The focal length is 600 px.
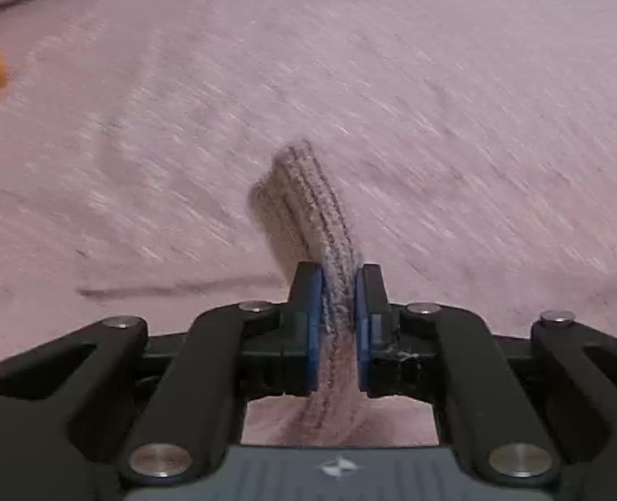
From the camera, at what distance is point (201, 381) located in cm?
7.9

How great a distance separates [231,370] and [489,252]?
286 millimetres

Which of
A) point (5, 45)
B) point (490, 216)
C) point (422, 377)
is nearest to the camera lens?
point (422, 377)

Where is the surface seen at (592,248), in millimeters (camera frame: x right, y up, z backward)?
(166, -4, -332)

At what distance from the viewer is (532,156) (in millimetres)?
424

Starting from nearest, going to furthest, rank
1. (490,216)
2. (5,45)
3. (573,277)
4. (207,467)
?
(207,467) → (573,277) → (490,216) → (5,45)

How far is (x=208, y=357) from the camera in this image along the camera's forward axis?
85mm

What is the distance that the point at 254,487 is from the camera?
0.06m

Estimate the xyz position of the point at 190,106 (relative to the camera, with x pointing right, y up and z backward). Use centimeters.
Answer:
(-11.4, 13.6, -56.6)

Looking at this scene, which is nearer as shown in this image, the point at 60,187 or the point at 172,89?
the point at 60,187

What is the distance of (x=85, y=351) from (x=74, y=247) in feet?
1.14

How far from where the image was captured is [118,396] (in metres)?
0.08

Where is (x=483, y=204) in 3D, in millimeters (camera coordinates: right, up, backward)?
(114, 29, -387)

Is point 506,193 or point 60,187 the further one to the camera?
point 60,187

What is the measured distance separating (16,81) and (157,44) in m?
0.20

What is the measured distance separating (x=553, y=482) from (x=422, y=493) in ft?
0.04

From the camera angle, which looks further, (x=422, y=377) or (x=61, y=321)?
(x=61, y=321)

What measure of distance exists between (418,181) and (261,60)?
0.30 m

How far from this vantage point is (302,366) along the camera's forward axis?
9.4cm

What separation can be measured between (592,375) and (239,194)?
37.9cm

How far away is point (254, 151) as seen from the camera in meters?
0.48

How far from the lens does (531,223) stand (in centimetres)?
36.3

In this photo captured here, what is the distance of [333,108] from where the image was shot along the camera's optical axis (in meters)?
0.52
